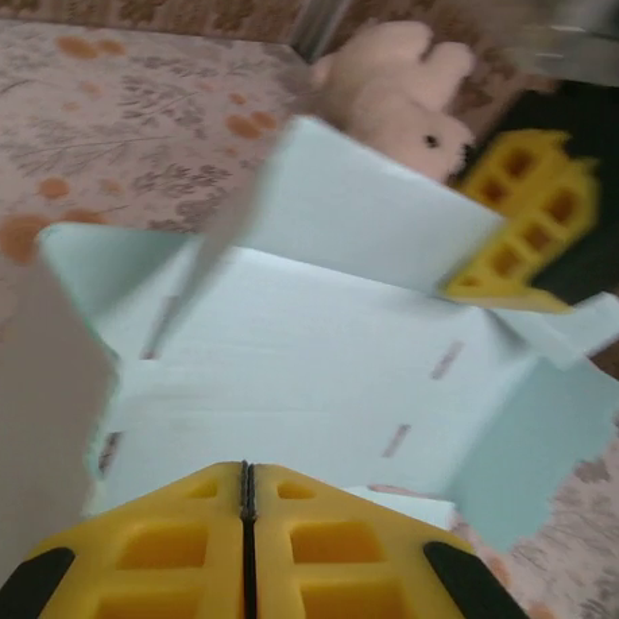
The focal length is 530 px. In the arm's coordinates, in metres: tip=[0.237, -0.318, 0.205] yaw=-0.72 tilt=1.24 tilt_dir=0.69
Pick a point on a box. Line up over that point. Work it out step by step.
Box: at (285, 336)
Spot straight below the gripper: below the image
Offset right in the image ~ 0.028 m
Offset up in the image ~ 0.066 m
Image right, in the arm's axes = (cos(yaw), sin(yaw)) = (cos(-0.72), sin(-0.72)) = (0.752, -0.659)
Image up, in the arm's axes = (-sin(yaw), cos(yaw)) = (0.659, 0.752)
Move = offset right * image right + offset up * image up = 0.028 * (0.752, -0.659) + 0.066 * (0.659, 0.752) = (0.065, 0.031) m
Target = tip + move = (0.237, -0.318) + (0.065, 0.031) = (0.302, -0.287) m
Length of the move = sqrt(0.065**2 + 0.031**2) = 0.072 m
Lined up to begin with (within 0.02 m)? 0.072 >= 0.02, so no
